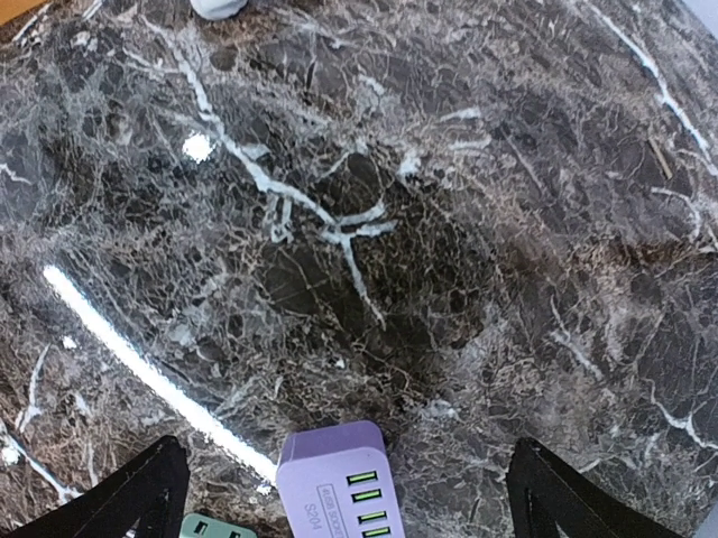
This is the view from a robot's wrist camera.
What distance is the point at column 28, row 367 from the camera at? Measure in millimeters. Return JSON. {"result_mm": 169}
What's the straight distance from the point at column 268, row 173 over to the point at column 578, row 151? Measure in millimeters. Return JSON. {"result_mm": 168}
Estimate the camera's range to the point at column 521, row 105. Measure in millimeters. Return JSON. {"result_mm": 182}
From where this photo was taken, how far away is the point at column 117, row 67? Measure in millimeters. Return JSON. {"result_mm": 175}
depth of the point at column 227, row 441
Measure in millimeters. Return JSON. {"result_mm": 173}
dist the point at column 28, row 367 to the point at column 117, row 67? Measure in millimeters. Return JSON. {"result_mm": 184}
